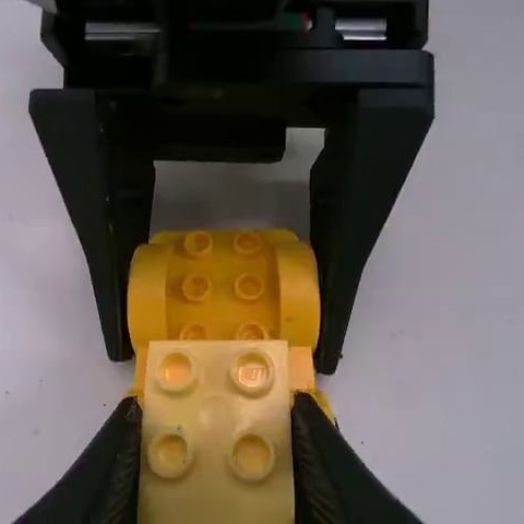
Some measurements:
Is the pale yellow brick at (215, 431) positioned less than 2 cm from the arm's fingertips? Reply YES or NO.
YES

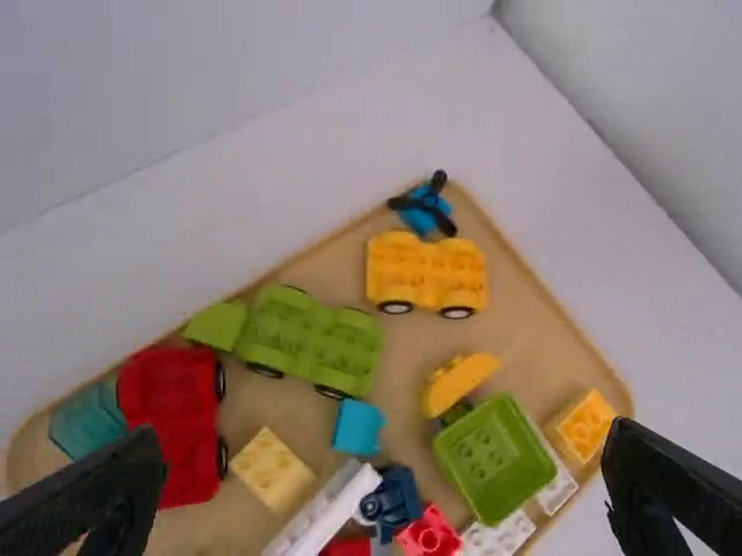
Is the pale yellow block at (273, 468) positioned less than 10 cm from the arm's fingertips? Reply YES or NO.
NO

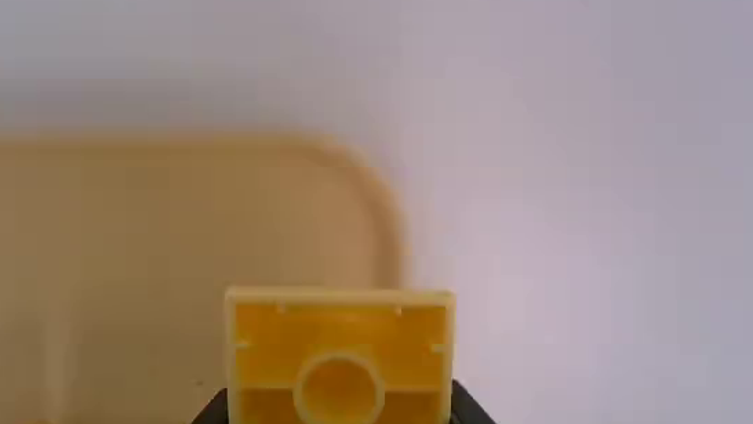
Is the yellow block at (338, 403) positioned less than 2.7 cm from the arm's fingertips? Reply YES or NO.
YES

